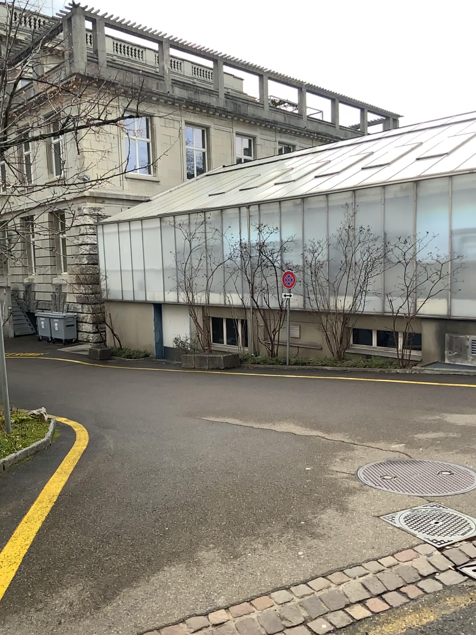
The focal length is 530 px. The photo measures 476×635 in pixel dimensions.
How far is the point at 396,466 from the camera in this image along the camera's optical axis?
446 centimetres

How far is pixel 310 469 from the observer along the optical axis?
4.48 metres

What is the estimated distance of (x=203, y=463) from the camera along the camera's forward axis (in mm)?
4746

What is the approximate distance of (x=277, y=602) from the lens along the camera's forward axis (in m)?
2.55

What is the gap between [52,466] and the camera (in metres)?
4.74

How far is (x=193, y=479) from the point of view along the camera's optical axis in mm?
4352

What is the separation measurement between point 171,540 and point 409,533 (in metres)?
1.44

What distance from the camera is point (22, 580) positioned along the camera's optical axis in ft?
9.23

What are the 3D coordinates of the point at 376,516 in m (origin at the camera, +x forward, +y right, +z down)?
(3.48, 0.92, 1.35)

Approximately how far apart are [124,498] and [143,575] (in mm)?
1167

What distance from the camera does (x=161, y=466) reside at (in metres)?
4.70

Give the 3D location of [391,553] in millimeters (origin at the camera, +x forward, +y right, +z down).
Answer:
(3000, 880, 1379)

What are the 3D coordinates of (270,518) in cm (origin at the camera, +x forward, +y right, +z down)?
(350, 22, 138)

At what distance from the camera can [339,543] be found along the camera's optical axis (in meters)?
3.12
